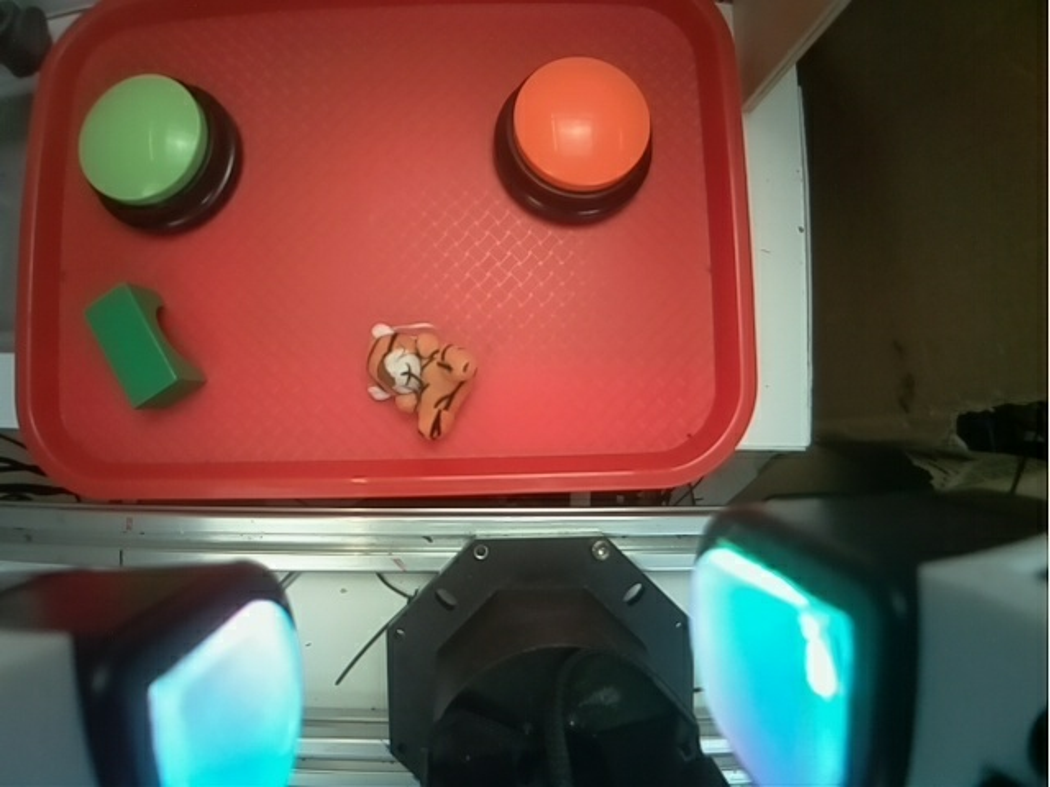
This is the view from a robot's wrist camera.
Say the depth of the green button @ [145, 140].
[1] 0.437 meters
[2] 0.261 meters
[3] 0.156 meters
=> 2
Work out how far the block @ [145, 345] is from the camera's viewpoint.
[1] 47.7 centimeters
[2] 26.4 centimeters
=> 2
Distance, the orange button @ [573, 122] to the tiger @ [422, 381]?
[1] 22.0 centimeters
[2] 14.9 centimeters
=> 2
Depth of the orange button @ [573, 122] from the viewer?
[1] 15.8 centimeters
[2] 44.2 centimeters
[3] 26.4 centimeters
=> 3
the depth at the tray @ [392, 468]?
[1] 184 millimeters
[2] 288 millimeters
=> 2
